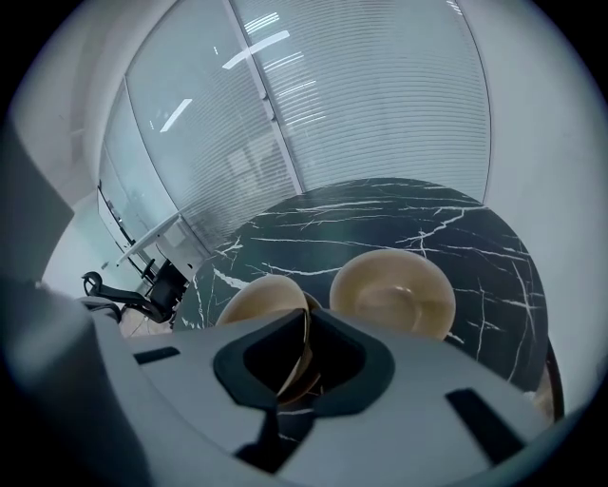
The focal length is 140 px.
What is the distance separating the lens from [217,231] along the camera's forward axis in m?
1.055

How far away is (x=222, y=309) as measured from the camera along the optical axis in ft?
0.724

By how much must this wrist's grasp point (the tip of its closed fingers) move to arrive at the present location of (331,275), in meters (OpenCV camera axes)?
(0.045, 0.004, 0.112)

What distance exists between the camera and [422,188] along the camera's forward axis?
349 millimetres

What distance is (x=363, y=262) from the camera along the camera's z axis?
0.162 meters

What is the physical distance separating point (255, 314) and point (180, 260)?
1.094 meters

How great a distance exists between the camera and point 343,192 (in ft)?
1.629

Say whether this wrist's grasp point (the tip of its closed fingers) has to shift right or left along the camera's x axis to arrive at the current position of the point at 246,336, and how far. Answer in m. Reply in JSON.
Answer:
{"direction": "left", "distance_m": 0.024}

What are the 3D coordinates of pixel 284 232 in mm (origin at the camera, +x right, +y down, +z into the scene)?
(-60, -18, 384)

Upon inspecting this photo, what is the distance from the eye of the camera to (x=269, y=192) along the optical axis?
2.540 ft

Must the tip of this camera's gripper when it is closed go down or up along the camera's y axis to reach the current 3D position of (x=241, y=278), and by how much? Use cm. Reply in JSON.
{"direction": "down", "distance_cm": 2.8}

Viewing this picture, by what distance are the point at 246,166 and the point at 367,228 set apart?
2.379 feet

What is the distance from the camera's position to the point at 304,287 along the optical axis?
215 millimetres

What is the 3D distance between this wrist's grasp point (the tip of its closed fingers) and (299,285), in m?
0.116

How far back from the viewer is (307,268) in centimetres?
24.7

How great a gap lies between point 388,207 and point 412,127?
48.9 centimetres

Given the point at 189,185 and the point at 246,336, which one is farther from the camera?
the point at 189,185

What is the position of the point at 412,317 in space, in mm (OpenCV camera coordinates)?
(113, 83, 121)

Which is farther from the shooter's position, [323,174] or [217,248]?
[323,174]

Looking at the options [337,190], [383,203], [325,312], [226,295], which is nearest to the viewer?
[325,312]

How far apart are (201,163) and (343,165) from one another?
2.783 feet

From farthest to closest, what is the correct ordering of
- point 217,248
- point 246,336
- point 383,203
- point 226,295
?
1. point 217,248
2. point 383,203
3. point 226,295
4. point 246,336

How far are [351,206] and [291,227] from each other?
0.583 ft

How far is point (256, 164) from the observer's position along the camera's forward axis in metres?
0.686

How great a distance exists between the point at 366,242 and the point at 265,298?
0.198 m

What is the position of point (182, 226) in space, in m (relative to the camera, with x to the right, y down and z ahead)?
(-1.145, -0.115, 1.079)

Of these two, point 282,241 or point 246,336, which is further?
point 282,241
